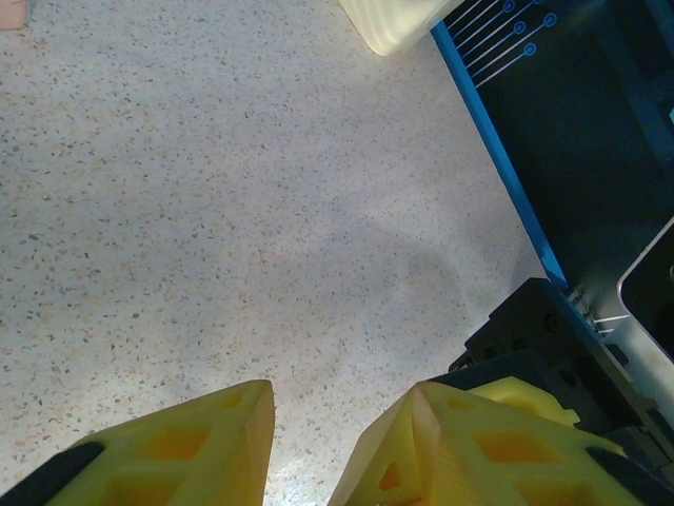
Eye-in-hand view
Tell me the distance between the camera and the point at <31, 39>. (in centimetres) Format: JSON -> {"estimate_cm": 27.5}
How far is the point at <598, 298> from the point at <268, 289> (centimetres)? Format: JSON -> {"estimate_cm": 56.7}
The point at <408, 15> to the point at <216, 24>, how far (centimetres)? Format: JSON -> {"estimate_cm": 22.8}
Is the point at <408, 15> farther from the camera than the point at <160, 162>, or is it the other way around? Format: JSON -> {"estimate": "point at <408, 15>"}
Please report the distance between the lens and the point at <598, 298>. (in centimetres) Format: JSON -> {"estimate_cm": 64.3}
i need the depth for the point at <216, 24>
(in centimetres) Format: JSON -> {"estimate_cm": 37.7}
